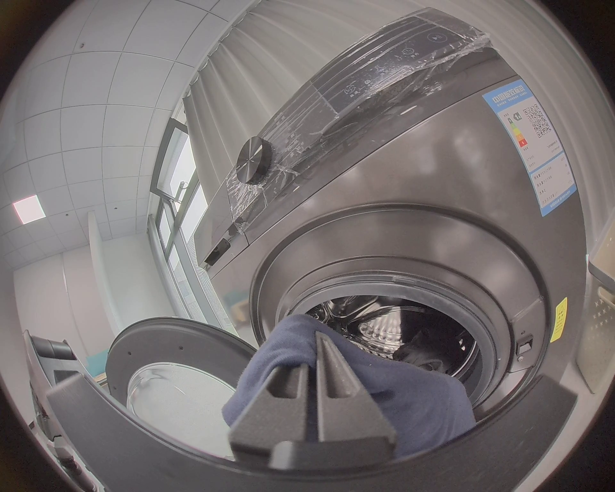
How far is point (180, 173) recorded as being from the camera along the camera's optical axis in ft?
5.751

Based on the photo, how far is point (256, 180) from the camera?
187mm

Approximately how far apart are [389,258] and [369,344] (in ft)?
1.574

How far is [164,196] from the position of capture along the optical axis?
2019 millimetres

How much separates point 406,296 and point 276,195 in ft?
0.564

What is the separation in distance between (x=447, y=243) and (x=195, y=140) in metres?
1.705

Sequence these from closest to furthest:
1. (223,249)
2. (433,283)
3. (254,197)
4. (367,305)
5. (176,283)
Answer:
(433,283) → (254,197) → (223,249) → (367,305) → (176,283)

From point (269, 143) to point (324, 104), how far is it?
0.077m

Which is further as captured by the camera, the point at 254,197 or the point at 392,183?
the point at 254,197

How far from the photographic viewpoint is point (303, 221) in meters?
0.179

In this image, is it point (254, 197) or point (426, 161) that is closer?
point (426, 161)

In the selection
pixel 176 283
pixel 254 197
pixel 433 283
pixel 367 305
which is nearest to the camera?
pixel 433 283

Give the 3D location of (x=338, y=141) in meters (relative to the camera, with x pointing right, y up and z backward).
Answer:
(0.027, 0.094, -0.134)

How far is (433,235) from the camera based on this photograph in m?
0.120

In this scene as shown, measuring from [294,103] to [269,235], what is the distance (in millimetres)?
162

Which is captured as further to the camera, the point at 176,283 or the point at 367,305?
the point at 176,283

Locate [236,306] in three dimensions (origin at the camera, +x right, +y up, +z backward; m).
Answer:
(-0.146, -0.124, -0.314)

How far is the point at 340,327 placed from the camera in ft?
1.771

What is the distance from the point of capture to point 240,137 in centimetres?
84.5

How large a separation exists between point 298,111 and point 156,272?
139.81 inches

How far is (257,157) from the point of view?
0.175 metres

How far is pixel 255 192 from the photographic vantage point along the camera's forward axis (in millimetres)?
197

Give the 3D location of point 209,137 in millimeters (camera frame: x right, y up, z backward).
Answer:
(-730, 803, -989)
